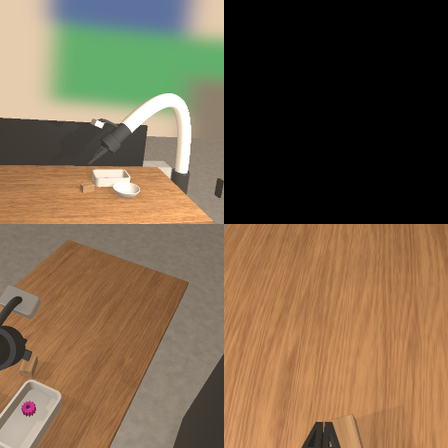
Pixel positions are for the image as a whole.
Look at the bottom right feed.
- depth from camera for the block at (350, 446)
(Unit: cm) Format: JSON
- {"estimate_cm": 21.8}
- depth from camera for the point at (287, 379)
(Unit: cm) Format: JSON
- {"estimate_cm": 28.6}
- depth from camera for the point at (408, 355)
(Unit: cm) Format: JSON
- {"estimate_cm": 27.5}
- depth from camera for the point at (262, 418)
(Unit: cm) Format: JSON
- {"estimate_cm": 27.1}
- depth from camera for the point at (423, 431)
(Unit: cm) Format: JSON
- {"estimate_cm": 23.8}
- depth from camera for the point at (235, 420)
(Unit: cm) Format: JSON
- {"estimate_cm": 27.4}
